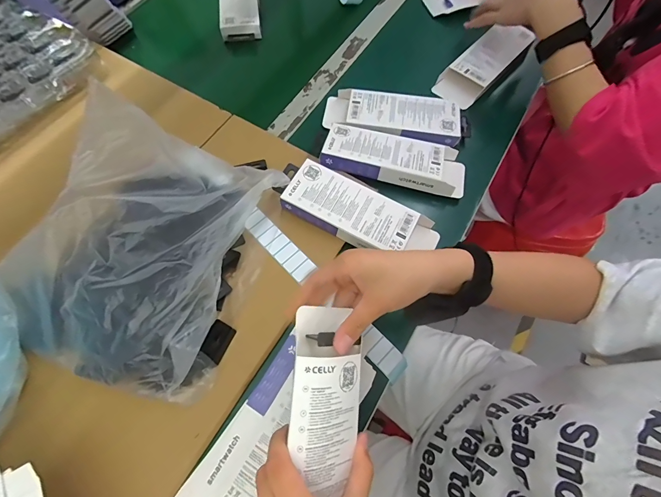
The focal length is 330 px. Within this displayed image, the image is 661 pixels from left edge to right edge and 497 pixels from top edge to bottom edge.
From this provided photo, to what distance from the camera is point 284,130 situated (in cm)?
52.6

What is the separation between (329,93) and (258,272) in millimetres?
330

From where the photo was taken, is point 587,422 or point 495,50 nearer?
point 587,422

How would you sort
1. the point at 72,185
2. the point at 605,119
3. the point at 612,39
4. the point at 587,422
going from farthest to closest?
the point at 612,39
the point at 605,119
the point at 72,185
the point at 587,422

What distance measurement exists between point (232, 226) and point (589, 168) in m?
0.508

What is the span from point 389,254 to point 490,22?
490 mm

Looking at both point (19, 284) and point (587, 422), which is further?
point (19, 284)

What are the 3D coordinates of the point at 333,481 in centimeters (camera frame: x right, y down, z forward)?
(0.3, 18.3, 25.9)

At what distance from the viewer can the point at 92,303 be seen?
0.332 m

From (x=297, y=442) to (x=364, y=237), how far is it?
240 mm

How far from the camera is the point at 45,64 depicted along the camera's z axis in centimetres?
51.4

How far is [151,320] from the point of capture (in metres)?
0.322

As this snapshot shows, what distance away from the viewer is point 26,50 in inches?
21.26

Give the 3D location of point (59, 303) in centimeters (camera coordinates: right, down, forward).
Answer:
(-28.2, 5.7, 34.3)

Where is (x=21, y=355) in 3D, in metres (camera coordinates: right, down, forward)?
(-0.328, 0.114, 0.351)

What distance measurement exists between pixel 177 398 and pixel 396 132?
44.8cm

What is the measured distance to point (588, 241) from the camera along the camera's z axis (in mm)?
784

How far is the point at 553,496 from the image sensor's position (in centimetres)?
26.4

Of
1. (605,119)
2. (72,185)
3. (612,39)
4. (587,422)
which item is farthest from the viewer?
(612,39)

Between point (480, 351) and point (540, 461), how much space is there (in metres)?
0.286

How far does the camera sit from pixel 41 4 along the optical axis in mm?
540

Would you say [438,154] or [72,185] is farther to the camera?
[438,154]

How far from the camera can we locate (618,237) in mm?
1397
